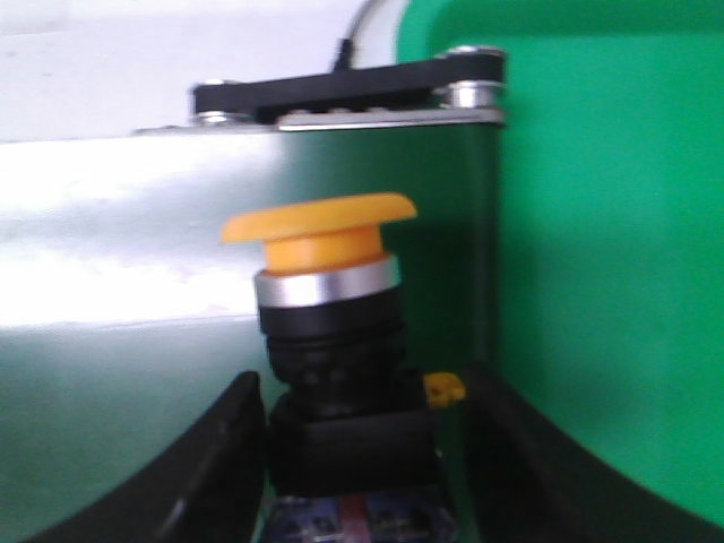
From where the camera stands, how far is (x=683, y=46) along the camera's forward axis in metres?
0.277

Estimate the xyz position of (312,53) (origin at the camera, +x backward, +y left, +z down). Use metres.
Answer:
(-0.273, 0.022, -0.100)

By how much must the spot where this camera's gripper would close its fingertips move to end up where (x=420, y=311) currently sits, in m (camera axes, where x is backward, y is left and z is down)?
(-0.079, -0.019, -0.013)

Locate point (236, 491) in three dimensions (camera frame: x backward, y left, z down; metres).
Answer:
(-0.072, 0.016, 0.030)

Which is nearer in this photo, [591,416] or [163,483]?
[163,483]

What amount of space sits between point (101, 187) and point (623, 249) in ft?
0.755

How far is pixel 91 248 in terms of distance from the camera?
0.187 metres

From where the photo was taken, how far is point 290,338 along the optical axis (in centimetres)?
10.2

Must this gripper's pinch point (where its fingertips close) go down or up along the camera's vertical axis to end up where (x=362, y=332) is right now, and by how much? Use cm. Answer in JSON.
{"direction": "up", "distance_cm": 1.9}

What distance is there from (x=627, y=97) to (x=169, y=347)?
240 millimetres

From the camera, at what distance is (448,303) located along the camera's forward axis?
196mm

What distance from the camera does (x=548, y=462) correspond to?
3.05 inches

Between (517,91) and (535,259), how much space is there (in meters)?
0.082

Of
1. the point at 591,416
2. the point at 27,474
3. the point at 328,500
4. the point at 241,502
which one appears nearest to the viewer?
the point at 241,502

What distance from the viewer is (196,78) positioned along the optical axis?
27.0 centimetres

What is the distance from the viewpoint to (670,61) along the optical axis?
0.277 m

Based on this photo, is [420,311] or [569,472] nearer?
[569,472]

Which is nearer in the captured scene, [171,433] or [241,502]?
[241,502]

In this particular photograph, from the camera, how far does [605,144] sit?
0.274 meters

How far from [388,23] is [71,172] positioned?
16.7cm

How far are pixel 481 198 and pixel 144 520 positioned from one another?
160mm

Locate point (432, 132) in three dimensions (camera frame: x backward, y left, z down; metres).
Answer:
(-0.201, -0.027, -0.045)

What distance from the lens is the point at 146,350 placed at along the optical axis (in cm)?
18.8

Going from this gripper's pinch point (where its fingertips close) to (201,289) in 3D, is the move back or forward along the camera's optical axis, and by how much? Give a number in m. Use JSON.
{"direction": "forward", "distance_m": 0.073}

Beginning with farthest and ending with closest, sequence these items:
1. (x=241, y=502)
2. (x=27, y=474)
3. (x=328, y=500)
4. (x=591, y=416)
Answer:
(x=591, y=416), (x=27, y=474), (x=328, y=500), (x=241, y=502)

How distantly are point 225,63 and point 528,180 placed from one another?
0.515 feet

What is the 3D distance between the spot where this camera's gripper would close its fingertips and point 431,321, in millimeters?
83
